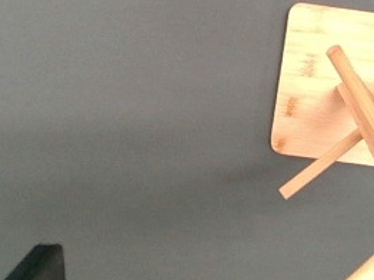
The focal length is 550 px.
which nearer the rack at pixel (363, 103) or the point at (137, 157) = rack at pixel (363, 103)
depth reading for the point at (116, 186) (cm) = 63.4
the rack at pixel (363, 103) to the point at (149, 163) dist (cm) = 29.1
